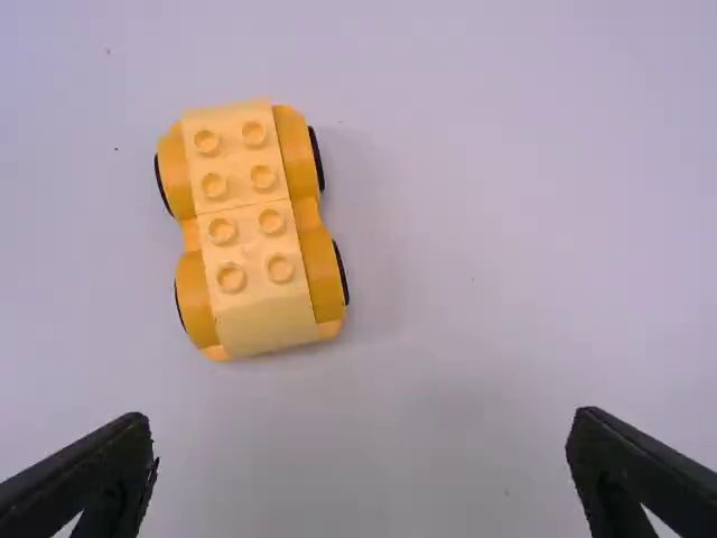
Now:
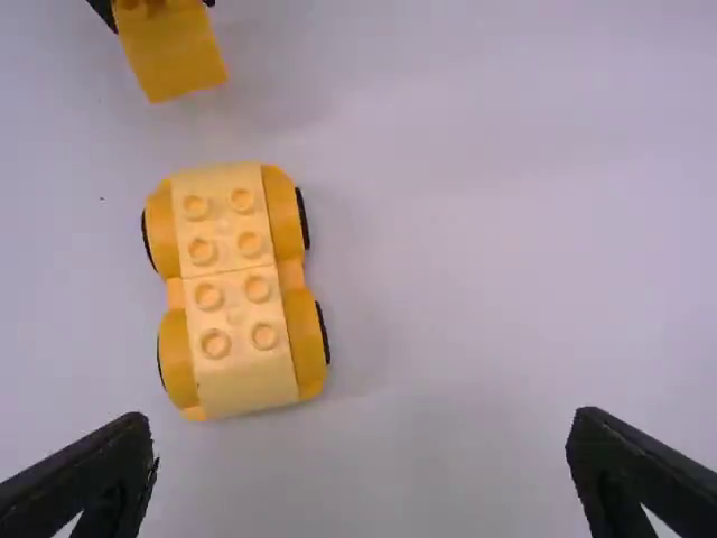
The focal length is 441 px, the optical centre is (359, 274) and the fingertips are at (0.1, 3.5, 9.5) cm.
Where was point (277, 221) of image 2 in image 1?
[290, 157]
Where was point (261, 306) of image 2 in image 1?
[277, 239]
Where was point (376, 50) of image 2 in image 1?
out of view
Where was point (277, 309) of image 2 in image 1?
[292, 242]
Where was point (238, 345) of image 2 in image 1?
[254, 279]
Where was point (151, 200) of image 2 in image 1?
[163, 142]
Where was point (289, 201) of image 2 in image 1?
[302, 139]
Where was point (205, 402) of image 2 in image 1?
[223, 340]
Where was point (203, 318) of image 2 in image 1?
[218, 253]
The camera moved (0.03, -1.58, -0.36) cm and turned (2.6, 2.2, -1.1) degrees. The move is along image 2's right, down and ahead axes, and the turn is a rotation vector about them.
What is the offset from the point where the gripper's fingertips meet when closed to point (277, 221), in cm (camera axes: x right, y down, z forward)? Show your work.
Same point in image 1: (290, 157)
Lens distortion: small
With the camera's turn undone = (290, 157) rotated by (-2.6, -2.2, 1.1) degrees = (275, 176)
Parallax in y = 176 − 221 = -45 px
Pixels from centre = 176 − 274 = -98 px
Depth = (focal length × move down − pixels from centre × move ahead) ÷ parallax = (441 × (-1.58) − (-98) × (-0.36)) ÷ (-45) = (-696.78 − 35.28) ÷ (-45) = -732.06 ÷ (-45) = 16.3 cm
Right of the camera = (x − centre x) × depth ÷ focal length = (277 − 359) × 16.3 ÷ 441 = -3.0 cm
Down from the camera = (y − centre y) × depth ÷ focal length = (221 − 274) × 16.3 ÷ 441 = -2.0 cm
From the fingertips = (right, down, depth) − fingertips = (-3.0, -2.0, 16.3) − (0.1, 3.5, 9.5) = (-3.1, -5.5, 6.8) cm
Between the fingers? no
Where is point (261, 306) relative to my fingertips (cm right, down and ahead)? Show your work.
Same point in image 1: (277, 239)
Lens distortion: small
With the camera's turn undone = (277, 239) rotated by (-2.6, -2.2, 1.1) degrees = (260, 257)
Parallax in y = 257 − 306 = -49 px
Pixels from centre = 257 − 274 = -17 px
Depth = (focal length × move down − pixels from centre × move ahead) ÷ parallax = (441 × (-1.58) − (-17) × (-0.36)) ÷ (-49) = (-696.78 − 6.12) ÷ (-49) = -702.9 ÷ (-49) = 14.3 cm
Right of the camera = (x − centre x) × depth ÷ focal length = (261 − 359) × 14.3 ÷ 441 = -3.2 cm
Down from the camera = (y − centre y) × depth ÷ focal length = (306 − 274) × 14.3 ÷ 441 = 1.0 cm
From the fingertips = (right, down, depth) − fingertips = (-3.2, 1.0, 14.3) − (0.1, 3.5, 9.5) = (-3.3, -2.5, 4.8) cm
Between the fingers? no
